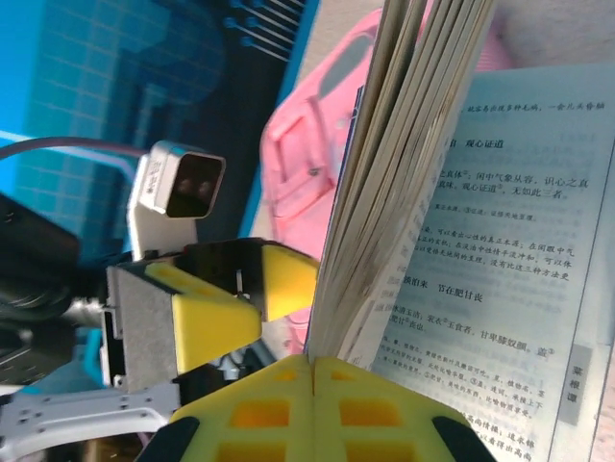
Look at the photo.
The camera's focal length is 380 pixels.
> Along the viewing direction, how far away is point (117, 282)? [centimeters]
~17.6 cm
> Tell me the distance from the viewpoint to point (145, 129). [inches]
~27.4 in
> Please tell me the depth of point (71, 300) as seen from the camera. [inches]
~10.0 in
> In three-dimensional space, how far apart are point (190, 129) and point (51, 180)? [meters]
~0.259 m
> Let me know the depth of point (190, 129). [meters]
~0.734 m
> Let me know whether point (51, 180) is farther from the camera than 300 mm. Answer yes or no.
yes
